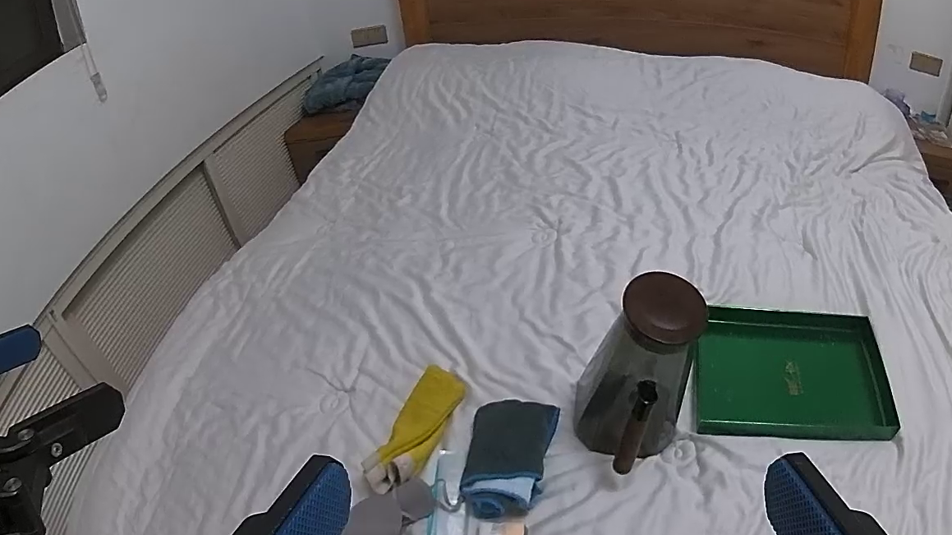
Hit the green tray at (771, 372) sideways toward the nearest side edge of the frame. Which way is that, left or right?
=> right
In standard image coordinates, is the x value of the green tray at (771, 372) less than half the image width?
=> no
